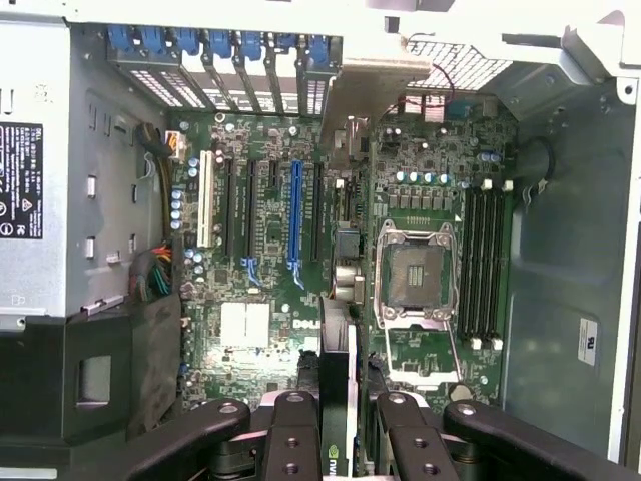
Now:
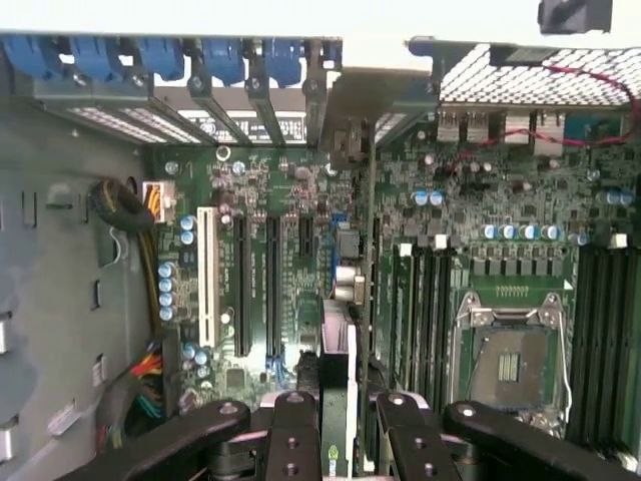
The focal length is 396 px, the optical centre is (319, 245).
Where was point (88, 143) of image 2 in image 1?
[137, 98]
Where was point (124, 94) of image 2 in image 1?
[165, 62]
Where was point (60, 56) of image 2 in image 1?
[133, 40]
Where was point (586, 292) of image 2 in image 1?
[469, 222]
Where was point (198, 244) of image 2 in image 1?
[200, 176]
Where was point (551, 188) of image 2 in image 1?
[445, 150]
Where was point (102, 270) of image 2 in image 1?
[138, 180]
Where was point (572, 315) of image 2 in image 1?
[461, 240]
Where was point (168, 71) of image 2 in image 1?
[191, 49]
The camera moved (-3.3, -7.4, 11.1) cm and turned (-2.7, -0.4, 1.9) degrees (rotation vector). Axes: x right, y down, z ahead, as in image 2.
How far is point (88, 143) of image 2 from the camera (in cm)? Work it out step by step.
Match in image 1: (137, 98)
Lens distortion: small
Without the rotation = (137, 98) rotated by (2.7, 0.4, -1.9) degrees = (132, 83)
Shift in y = 83 − 143 = -60 px
Pixels from centre = 83 − 245 = -162 px
Depth = (focal length × move down − pixels from centre × move ahead) / shift = (396 × (-7.4) − (-162) × 11.1) / (-60) = (-2930.4 − (-1798.2)) / (-60) = -1132.2 / (-60) = 18.9 cm
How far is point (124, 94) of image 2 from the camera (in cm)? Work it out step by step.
Match in image 1: (165, 62)
Lens distortion: small
Without the rotation = (165, 62) rotated by (2.7, 0.4, -1.9) degrees = (158, 45)
Shift in y = 45 − 94 = -49 px
Pixels from centre = 45 − 245 = -200 px
Depth = (focal length × move down − pixels from centre × move ahead) / shift = (396 × (-7.4) − (-200) × 11.1) / (-49) = (-2930.4 − (-2220)) / (-49) = -710.4 / (-49) = 14.5 cm
